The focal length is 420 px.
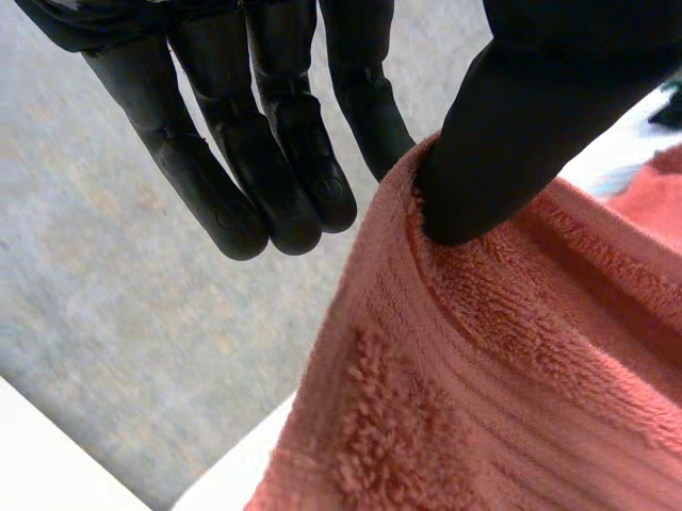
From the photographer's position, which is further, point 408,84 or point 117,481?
point 408,84

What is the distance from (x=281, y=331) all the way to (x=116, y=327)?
257mm

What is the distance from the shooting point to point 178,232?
65.4 cm

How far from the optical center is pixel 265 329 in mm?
711

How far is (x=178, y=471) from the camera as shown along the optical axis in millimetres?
684

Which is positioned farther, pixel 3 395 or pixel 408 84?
pixel 408 84

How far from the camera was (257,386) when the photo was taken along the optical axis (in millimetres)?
713

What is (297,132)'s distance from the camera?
132mm

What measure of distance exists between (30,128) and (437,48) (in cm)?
68.6

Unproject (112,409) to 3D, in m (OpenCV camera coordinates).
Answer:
(-0.356, 0.233, 0.643)

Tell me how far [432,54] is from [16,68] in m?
0.664

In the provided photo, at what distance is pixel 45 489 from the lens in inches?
20.39

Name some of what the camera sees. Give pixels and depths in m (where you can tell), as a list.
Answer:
- orange towel [512,373]
- white table [27,459]: 0.534 m

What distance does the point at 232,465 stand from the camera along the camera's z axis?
0.656 metres

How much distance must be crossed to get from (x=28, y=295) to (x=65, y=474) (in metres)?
0.255

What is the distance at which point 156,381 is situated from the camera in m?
0.662

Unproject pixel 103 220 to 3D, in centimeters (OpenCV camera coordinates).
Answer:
(-35.5, -5.7, 61.9)
